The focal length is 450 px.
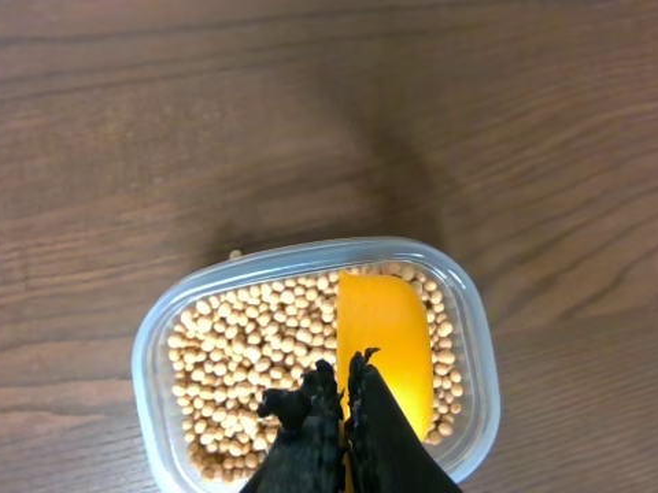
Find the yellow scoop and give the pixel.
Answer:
(384, 336)

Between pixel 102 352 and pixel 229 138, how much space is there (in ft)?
0.493

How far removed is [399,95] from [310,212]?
9.2 cm

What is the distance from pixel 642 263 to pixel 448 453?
0.181 m

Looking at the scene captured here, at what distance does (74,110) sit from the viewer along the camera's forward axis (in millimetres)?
266

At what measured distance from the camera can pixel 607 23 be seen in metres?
0.279

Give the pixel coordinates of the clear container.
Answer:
[148,377]

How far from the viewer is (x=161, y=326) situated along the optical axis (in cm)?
19.9

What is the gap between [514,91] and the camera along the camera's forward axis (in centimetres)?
27.7

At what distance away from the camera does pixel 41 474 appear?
26.5 centimetres

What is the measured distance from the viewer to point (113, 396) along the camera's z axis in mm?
267

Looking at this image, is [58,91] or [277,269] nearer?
[277,269]

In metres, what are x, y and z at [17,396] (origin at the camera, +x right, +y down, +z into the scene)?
(-0.187, 0.090, 0.265)

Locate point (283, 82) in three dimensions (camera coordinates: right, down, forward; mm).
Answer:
(-28, -100, 271)

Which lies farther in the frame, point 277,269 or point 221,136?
point 221,136

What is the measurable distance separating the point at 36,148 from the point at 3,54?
0.199ft

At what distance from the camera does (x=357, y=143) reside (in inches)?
10.74

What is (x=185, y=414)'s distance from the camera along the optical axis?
209mm

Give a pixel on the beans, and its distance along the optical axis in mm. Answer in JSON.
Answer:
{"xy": [239, 358], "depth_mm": 220}
